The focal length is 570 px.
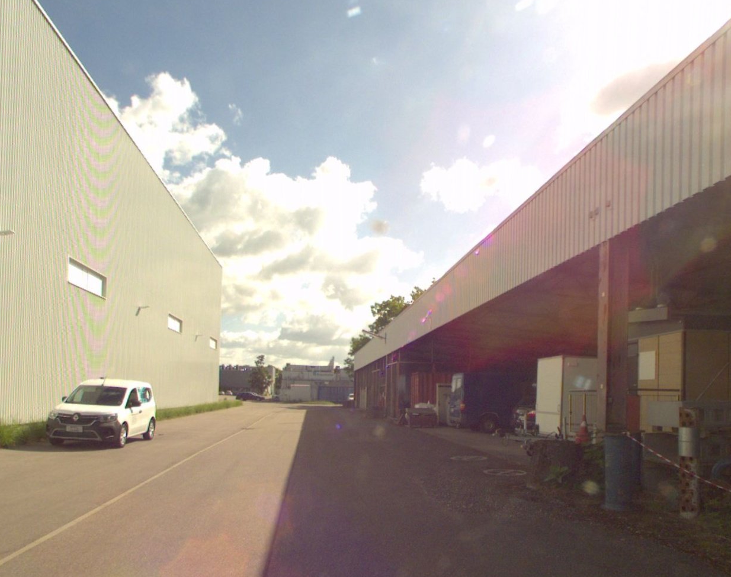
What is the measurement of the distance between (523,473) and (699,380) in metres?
3.48

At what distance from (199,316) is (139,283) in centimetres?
1743

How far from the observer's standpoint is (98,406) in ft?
47.9

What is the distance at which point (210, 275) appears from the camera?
180 feet

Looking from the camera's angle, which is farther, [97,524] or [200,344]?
[200,344]

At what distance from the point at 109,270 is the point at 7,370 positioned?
10.2 metres

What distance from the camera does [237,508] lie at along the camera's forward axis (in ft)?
23.7

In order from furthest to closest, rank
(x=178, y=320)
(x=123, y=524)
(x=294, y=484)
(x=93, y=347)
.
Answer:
1. (x=178, y=320)
2. (x=93, y=347)
3. (x=294, y=484)
4. (x=123, y=524)

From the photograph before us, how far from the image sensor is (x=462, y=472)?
10.3 m

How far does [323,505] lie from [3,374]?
15237mm

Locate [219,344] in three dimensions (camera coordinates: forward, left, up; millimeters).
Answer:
(60006, 15295, -5987)

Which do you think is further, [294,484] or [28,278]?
[28,278]

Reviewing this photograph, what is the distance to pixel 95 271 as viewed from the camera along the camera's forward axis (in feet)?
86.0

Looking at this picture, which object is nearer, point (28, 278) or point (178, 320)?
point (28, 278)

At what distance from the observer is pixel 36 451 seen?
13.2 meters

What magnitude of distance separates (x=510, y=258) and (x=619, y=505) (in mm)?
7482

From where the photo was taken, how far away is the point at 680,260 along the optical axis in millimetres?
15745

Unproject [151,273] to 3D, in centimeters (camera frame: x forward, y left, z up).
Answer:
(3506, 1283, 76)

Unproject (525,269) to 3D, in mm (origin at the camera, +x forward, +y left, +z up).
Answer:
(12659, -3445, 344)

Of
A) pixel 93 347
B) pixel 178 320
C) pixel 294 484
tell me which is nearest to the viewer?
pixel 294 484

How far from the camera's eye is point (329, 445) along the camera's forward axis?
15956mm

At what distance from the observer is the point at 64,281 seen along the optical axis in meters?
22.9

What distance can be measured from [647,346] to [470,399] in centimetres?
1051
